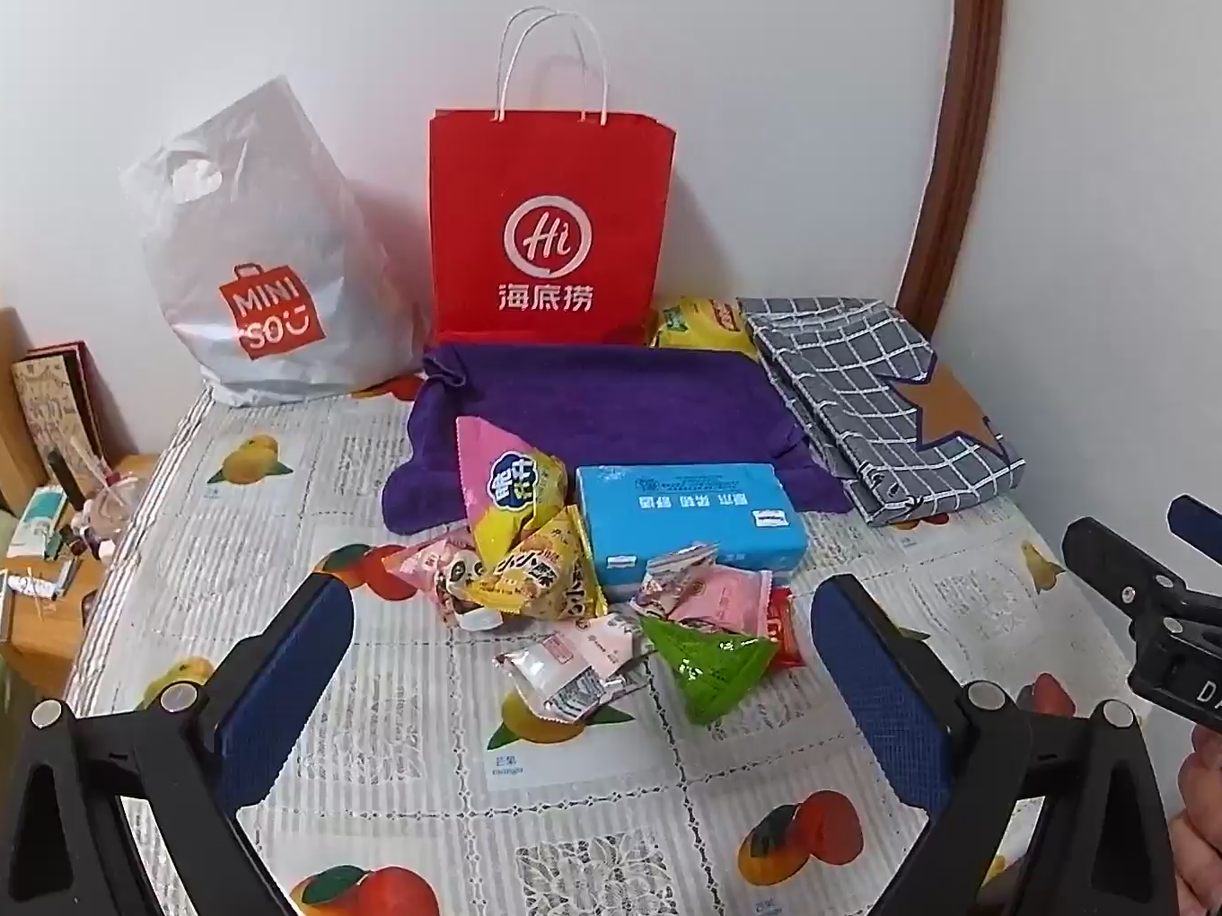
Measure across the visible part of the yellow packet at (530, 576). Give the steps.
Actual size ≈ 7.3 cm
Edges: (468, 596), (588, 559)
Size in the image = √((588 - 468)² + (596 - 559)²) = 126 px
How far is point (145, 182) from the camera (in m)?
0.33
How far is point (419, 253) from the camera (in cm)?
61.2
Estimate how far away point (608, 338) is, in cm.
58.5
